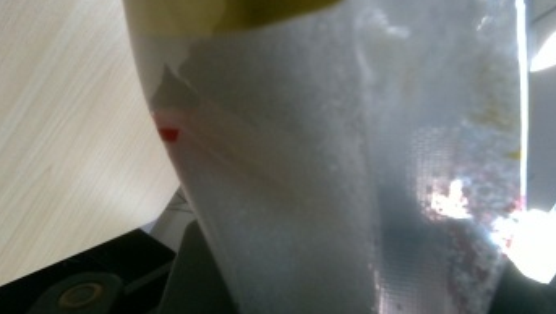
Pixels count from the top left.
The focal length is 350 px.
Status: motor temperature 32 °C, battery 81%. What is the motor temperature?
The motor temperature is 32 °C.
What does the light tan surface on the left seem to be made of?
Wood or wood-look laminate
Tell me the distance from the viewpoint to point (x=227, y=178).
6.8 centimetres
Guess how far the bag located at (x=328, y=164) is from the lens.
6.8 centimetres
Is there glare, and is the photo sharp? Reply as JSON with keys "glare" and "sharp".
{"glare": true, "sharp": false}
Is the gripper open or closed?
Can't tell from this view
